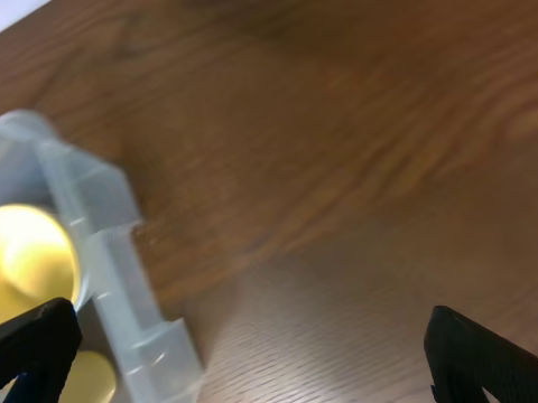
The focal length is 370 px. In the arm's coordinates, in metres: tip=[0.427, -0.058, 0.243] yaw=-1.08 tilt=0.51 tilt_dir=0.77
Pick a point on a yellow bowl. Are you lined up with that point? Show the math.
Yellow bowl: at (15, 264)
Where the gripper would land: (288, 253)
Offset right in the picture ≈ -0.263 m
Offset up in the picture ≈ -0.015 m
Picture right, in the arm's axes = (cos(yaw), sin(yaw)) = (cos(-1.08), sin(-1.08)) = (0.471, -0.882)
Picture up, in the arm's axes = (-sin(yaw), cos(yaw)) = (0.882, 0.471)
Move = offset right × picture right + offset up × picture up = -0.263 × (0.471, -0.882) + (-0.015) × (0.882, 0.471) = (-0.137, 0.225) m
Target = tip + move = (0.427, -0.058) + (-0.137, 0.225) = (0.290, 0.167) m
Distance to move = √((-0.137)² + 0.225²) = 0.263 m
Lined up (within 0.02 m)? 0.263 ≥ 0.02, so no
